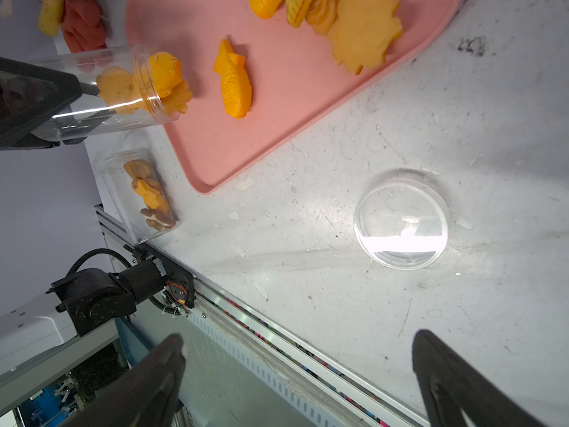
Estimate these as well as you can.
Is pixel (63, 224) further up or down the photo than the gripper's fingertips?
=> up
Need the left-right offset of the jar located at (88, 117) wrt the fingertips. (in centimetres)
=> 18.8 centimetres to the left
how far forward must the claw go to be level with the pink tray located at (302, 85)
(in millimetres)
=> about 151 millimetres
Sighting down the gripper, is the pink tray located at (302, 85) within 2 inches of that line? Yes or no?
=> no
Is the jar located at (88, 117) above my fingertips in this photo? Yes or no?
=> yes
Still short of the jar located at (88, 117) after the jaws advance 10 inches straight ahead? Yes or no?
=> no
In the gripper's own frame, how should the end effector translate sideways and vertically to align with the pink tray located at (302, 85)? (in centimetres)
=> 0.2 centimetres to the right and 8.4 centimetres up
